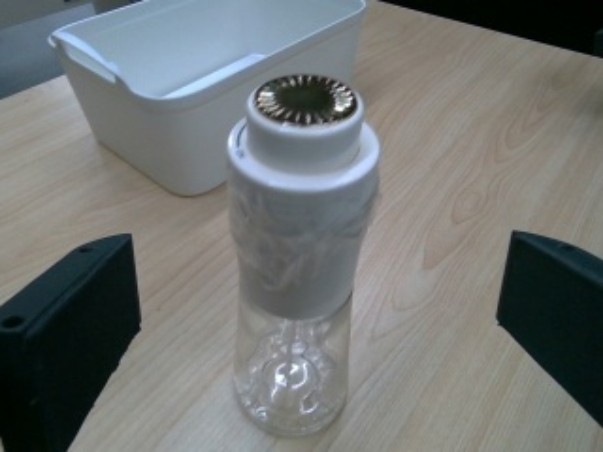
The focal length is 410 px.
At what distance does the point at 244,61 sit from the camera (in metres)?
0.505

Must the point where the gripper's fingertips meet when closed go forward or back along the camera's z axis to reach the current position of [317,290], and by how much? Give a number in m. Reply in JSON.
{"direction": "forward", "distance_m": 0.024}

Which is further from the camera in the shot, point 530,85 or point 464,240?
point 530,85

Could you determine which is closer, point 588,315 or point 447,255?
point 588,315

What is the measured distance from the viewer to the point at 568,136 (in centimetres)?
41.8

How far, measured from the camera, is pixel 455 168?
1.235ft

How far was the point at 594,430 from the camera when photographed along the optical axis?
0.747 ft

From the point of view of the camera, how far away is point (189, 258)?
0.293 meters

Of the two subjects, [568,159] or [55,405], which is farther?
[568,159]

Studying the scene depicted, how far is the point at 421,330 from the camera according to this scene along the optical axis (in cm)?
26.3

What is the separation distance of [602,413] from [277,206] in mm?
78

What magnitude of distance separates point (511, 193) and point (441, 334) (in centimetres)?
16.2

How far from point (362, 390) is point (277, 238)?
154 millimetres

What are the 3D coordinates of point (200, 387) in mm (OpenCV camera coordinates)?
(-58, 92, 230)

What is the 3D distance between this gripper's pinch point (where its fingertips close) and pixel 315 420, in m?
0.139

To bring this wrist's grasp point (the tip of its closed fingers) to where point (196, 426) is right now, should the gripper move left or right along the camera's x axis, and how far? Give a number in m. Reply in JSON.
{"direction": "left", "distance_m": 0.059}

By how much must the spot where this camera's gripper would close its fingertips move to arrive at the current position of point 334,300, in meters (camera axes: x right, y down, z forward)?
(0.009, 0.019, 0.034)

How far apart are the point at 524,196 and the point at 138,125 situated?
317 mm

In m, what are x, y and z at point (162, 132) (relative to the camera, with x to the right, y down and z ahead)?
(-0.098, -0.066, 0.284)

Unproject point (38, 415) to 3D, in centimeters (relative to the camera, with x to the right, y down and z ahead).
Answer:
(-4.0, 2.9, 5.9)

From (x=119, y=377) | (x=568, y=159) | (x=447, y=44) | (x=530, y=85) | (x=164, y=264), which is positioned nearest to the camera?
(x=119, y=377)

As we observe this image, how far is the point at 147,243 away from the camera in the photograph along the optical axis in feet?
0.986

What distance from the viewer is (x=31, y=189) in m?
0.337

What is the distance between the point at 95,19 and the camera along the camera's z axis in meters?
0.354

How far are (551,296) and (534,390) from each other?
193 millimetres

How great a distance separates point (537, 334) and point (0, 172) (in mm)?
420

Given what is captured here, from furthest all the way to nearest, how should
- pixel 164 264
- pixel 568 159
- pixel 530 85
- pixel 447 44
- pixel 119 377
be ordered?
pixel 447 44 > pixel 530 85 > pixel 568 159 > pixel 164 264 > pixel 119 377
